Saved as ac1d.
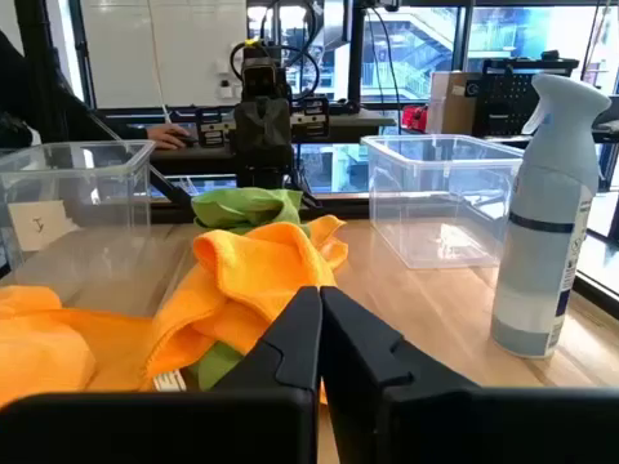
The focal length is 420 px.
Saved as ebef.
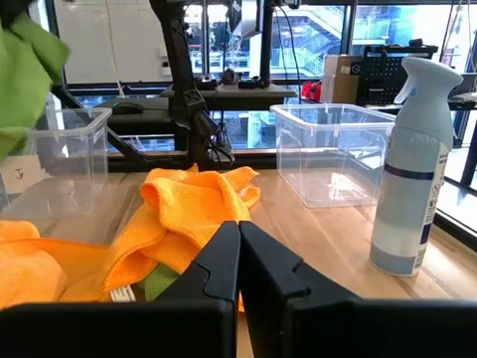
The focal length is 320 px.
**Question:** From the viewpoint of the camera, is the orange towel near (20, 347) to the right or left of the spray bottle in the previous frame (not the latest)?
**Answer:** left

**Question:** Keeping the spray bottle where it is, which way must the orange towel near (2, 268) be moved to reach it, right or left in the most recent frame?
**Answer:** right

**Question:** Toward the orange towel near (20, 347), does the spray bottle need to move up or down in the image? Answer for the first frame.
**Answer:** down

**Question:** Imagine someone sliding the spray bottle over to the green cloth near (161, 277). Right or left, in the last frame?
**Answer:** left

